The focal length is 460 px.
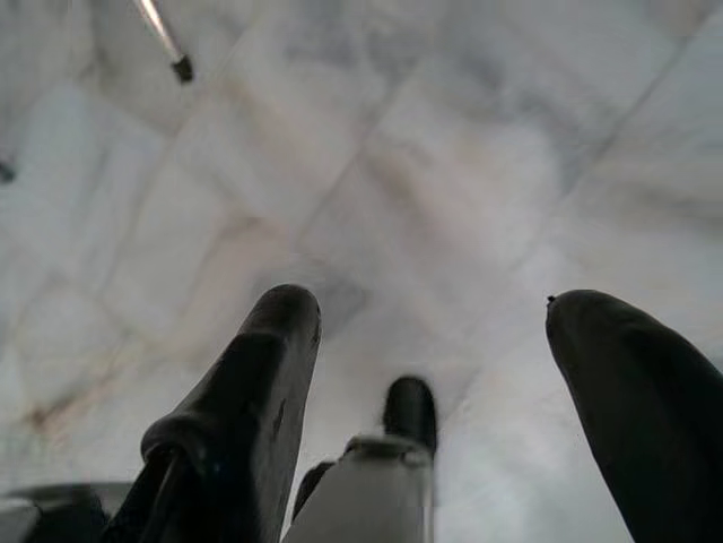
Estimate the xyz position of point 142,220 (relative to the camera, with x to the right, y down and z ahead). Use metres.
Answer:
(-0.362, -0.077, 0.751)

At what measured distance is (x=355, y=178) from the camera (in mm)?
666

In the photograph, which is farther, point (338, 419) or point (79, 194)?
point (79, 194)

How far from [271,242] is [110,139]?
1.255 ft

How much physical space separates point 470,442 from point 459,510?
9.1cm

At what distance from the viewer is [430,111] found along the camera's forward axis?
65.1cm

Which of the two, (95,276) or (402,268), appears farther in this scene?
(95,276)

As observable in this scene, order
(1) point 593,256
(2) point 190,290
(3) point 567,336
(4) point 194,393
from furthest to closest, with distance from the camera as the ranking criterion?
(2) point 190,290 > (1) point 593,256 > (3) point 567,336 > (4) point 194,393

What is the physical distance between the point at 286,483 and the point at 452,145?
2.037 ft

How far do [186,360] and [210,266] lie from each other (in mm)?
149

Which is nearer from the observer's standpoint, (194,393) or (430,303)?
(194,393)

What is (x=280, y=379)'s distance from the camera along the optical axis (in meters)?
0.068

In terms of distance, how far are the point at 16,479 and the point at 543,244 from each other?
2.990ft

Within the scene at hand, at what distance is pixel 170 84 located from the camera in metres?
0.769

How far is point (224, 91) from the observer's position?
28.58 inches

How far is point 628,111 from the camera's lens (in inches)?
23.69

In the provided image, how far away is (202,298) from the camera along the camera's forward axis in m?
0.701

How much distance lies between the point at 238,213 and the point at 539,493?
1.886 feet

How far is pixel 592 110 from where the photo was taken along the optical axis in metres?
0.610

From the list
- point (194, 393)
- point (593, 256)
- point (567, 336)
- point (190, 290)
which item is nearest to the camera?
point (194, 393)

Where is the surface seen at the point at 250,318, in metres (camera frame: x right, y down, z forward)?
(-0.021, 0.010, 0.086)

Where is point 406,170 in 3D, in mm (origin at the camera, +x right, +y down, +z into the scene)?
(64, -138, 653)

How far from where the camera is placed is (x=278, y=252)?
68.1 centimetres
